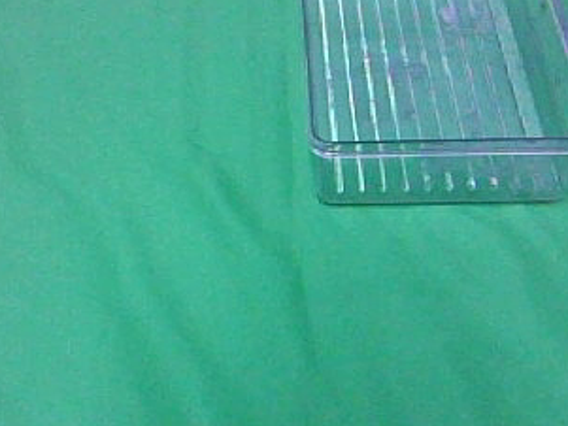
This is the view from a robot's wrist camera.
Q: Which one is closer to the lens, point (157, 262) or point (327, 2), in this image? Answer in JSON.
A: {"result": "point (157, 262)"}
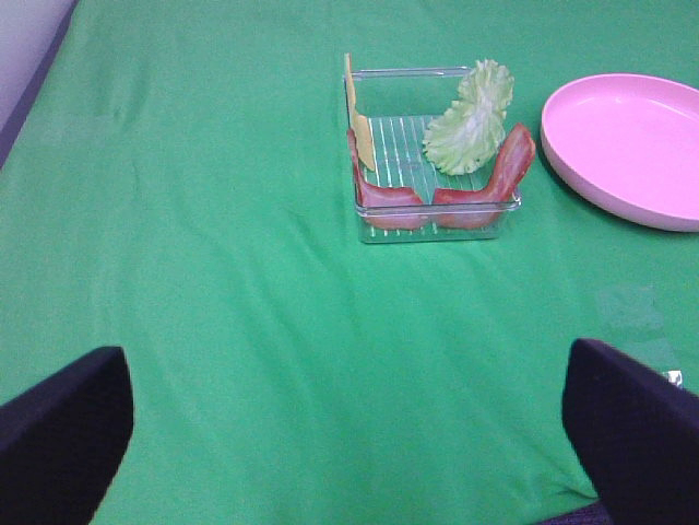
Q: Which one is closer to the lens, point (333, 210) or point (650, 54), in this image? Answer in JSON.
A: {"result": "point (333, 210)"}
